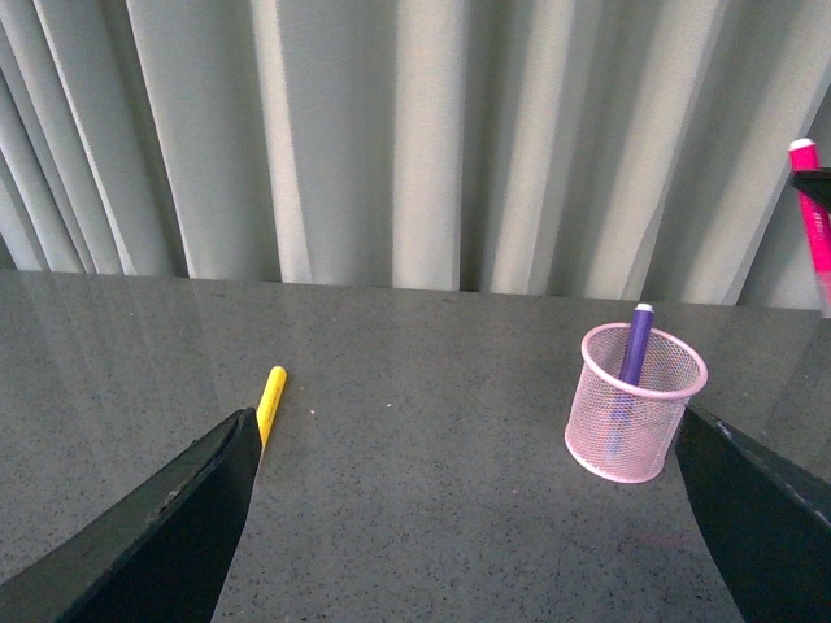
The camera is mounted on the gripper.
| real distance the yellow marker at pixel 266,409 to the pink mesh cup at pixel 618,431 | 28.7 centimetres |
